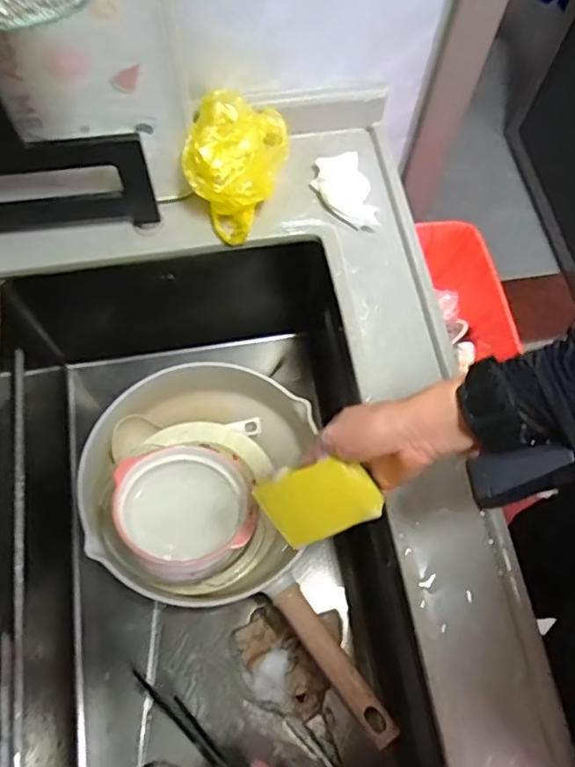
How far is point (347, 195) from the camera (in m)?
0.66
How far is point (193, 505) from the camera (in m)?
0.64
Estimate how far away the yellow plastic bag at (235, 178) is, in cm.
62.2
